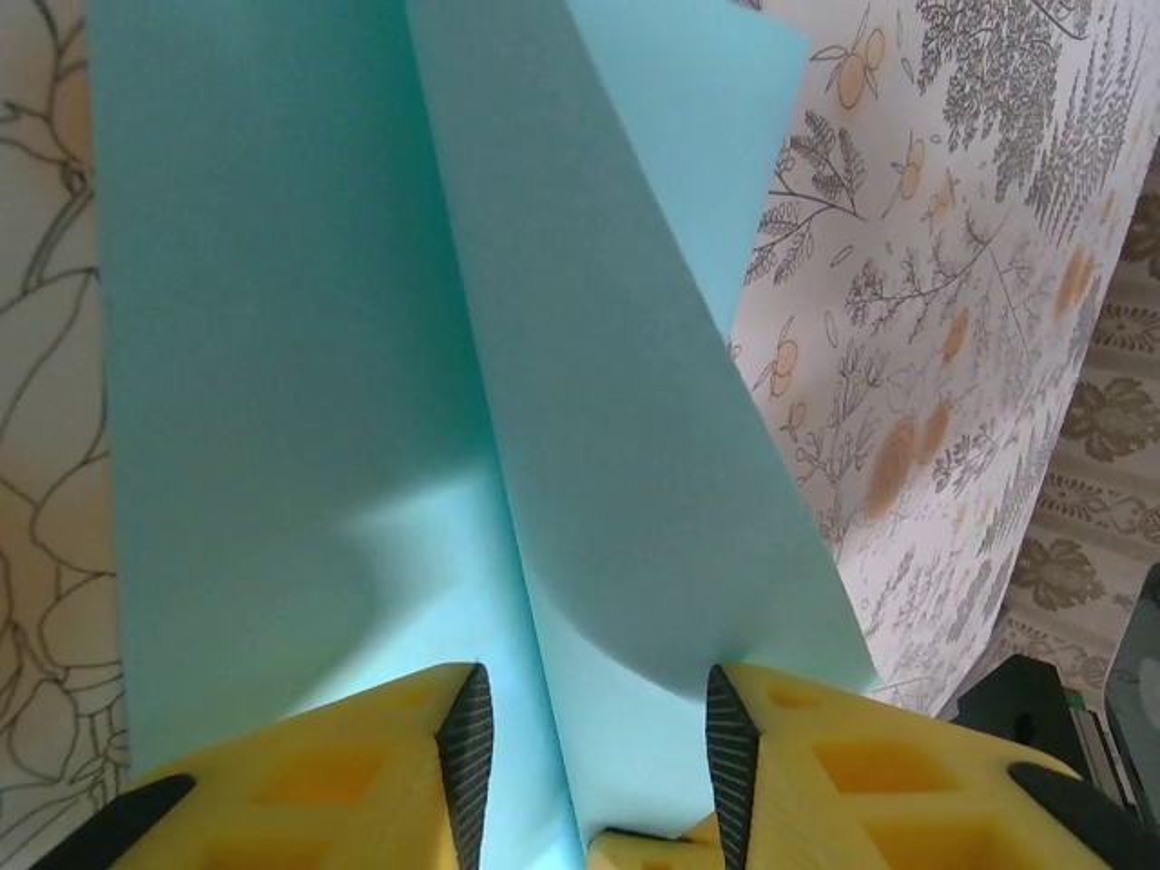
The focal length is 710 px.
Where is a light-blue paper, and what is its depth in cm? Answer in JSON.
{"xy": [328, 535], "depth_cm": 9.0}
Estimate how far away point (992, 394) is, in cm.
32.4
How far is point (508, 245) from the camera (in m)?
0.085
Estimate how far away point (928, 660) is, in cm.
41.3
